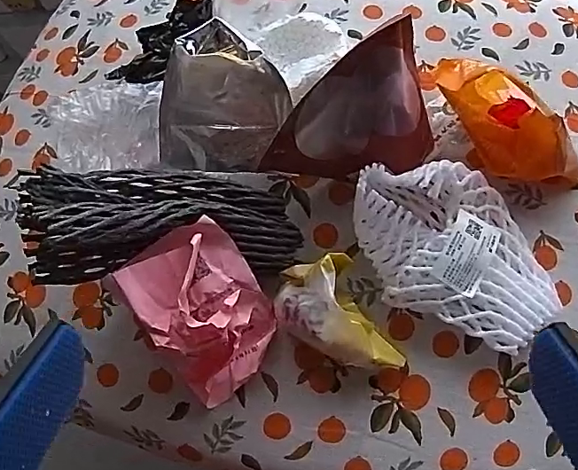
* **pink crumpled bag visible:** YES
* **the orange bag depth estimate:** 16.3 inches
* **depth of the spot at pixel [438, 305]:** 15.1 inches
* **yellow wrapper (x, y):** [338, 320]
* **silver foil bag position in the image:** [219, 107]
